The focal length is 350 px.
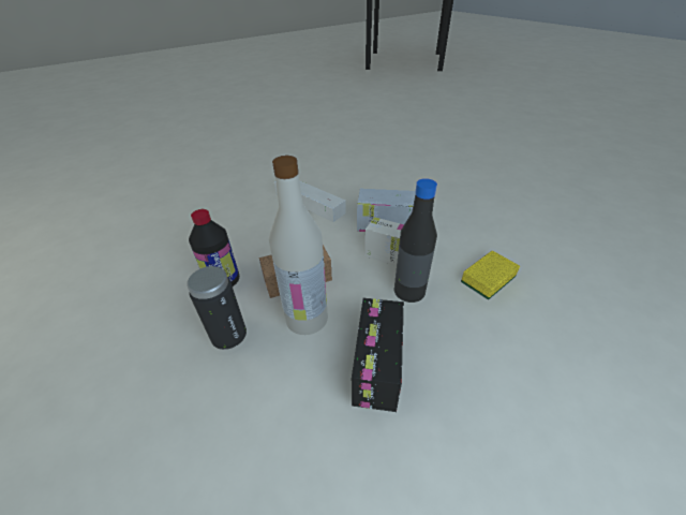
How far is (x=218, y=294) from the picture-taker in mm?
494

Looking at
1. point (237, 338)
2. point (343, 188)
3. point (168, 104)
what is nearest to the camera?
point (237, 338)

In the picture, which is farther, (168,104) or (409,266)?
(168,104)

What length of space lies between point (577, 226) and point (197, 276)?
816 mm

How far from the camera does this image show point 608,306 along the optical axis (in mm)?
627

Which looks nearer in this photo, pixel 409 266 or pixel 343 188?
pixel 409 266

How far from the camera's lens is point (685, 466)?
0.435 meters

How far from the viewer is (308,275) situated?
1.650ft

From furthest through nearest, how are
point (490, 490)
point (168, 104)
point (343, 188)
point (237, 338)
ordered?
point (168, 104) > point (343, 188) > point (237, 338) > point (490, 490)

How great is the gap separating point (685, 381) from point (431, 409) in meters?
0.387

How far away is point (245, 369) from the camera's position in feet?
1.793

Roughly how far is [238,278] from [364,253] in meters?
0.263

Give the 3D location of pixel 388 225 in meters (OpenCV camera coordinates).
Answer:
(0.091, -0.064, 0.697)

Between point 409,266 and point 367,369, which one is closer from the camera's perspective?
point 367,369

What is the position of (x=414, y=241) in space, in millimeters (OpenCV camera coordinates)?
(113, -25, 551)

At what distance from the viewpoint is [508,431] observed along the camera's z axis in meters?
0.469

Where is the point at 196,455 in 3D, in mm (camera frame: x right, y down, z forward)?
(-192, 259, 455)

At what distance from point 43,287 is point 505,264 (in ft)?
2.992

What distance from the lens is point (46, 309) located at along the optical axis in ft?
2.123

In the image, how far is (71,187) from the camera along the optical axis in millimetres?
985

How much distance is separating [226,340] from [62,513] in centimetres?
26.6

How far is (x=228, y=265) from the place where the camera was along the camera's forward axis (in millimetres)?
650

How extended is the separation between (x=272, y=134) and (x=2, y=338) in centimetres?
92.3
